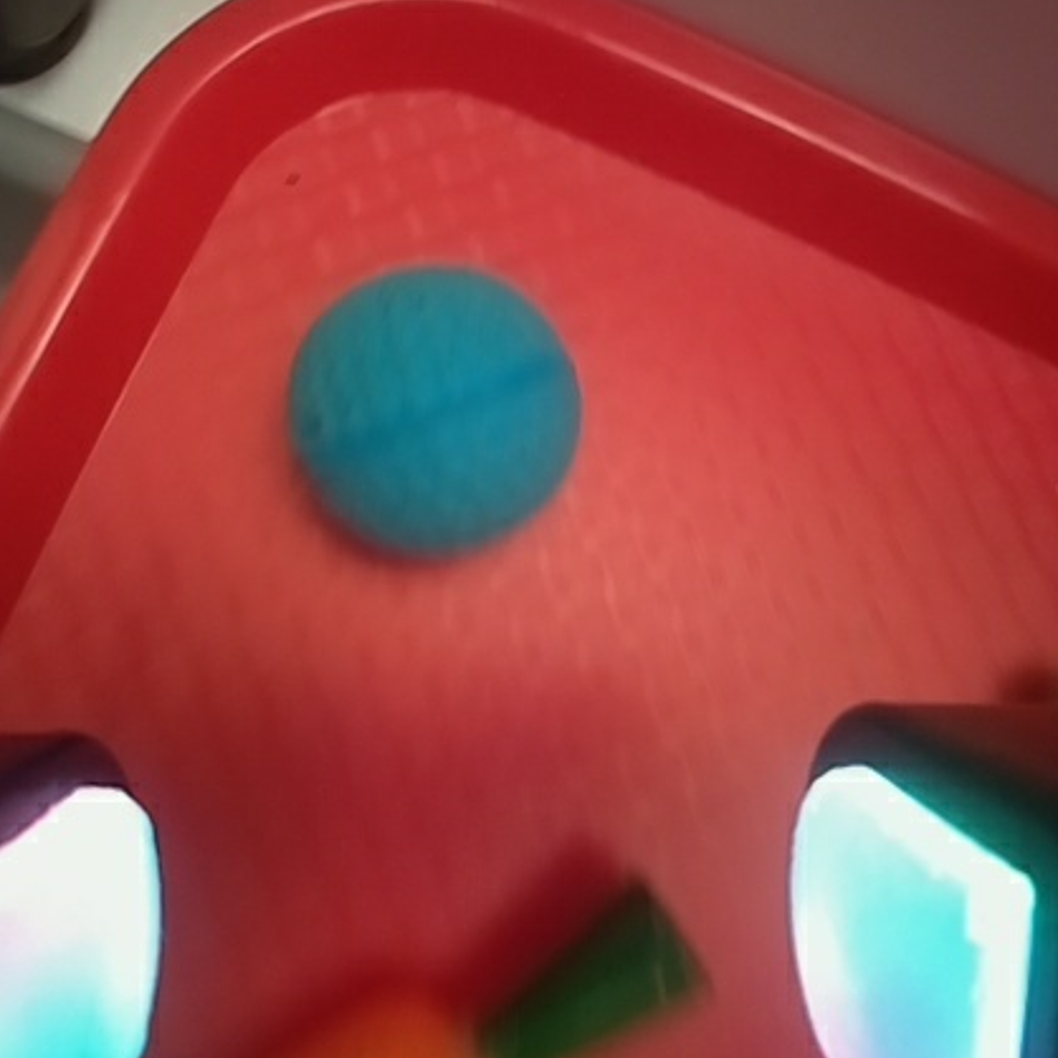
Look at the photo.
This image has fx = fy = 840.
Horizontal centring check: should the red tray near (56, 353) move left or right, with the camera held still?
right
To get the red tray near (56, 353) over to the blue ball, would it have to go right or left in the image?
right
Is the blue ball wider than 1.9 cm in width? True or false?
true
